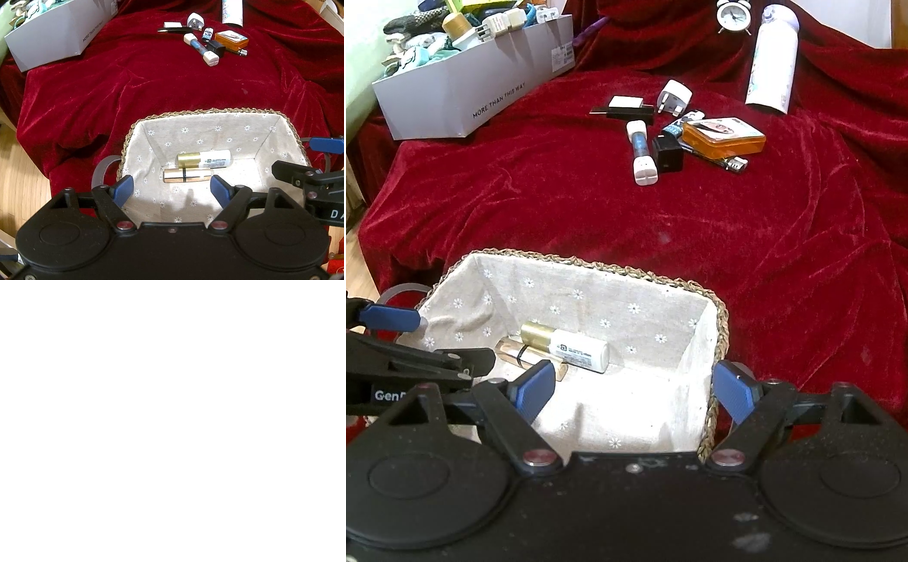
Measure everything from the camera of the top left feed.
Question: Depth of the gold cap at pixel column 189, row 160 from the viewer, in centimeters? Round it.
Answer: About 24cm.

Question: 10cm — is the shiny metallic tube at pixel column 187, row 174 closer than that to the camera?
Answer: No.

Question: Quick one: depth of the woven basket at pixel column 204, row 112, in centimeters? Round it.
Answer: Around 21cm.

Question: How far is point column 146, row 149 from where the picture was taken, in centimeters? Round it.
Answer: 21cm, roughly.

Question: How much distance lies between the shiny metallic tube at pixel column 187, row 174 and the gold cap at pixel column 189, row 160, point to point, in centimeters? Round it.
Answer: My estimate is 2cm.

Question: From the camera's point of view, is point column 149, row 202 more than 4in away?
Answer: Yes.

